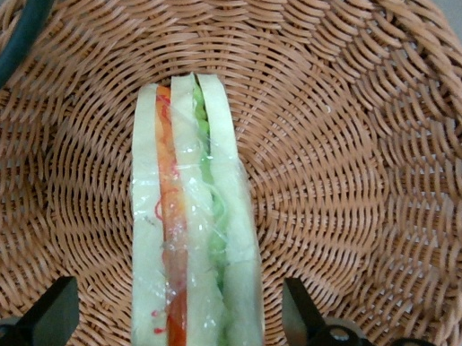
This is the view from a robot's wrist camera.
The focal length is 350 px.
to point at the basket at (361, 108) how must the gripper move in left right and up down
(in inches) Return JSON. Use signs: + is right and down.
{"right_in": 4.0, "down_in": -3.2}
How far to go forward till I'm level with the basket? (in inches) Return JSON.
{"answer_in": 2.2}
